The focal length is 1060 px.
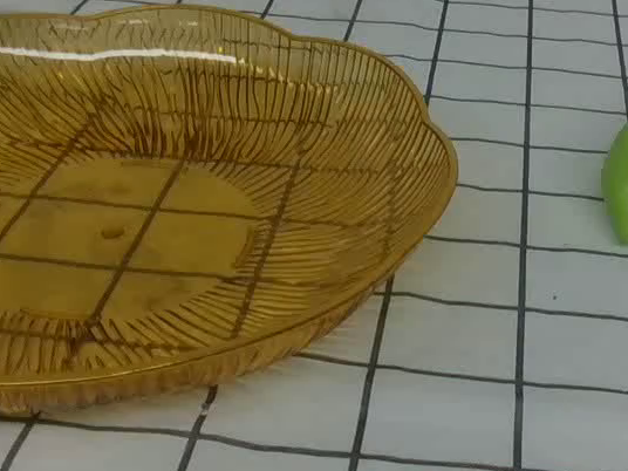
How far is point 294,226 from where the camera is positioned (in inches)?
16.08

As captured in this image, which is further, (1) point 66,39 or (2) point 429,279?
(1) point 66,39

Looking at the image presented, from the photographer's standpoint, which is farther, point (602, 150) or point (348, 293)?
point (602, 150)

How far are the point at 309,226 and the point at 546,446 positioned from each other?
0.139 m

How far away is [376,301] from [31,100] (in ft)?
0.615

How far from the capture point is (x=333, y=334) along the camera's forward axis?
1.161ft

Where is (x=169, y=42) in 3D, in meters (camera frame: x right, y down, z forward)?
(-0.061, -0.082, 0.470)

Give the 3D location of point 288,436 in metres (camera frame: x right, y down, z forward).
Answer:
(-0.007, 0.060, 0.316)

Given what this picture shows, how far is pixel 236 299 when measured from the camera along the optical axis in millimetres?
370

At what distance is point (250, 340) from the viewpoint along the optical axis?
0.981ft

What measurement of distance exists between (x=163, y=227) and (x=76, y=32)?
4.42 inches

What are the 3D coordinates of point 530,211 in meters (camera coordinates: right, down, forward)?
(0.086, -0.010, 0.417)

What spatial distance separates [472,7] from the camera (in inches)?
23.16

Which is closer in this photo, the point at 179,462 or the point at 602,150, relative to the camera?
the point at 179,462

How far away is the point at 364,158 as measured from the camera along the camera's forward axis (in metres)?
0.432

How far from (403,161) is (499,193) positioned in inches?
1.81

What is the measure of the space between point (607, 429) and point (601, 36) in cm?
30.2

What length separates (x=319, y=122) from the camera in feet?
1.494

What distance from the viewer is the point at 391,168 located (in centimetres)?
41.7

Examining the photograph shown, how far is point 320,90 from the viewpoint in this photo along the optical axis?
0.456 meters

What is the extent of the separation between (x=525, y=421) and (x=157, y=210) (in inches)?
6.81
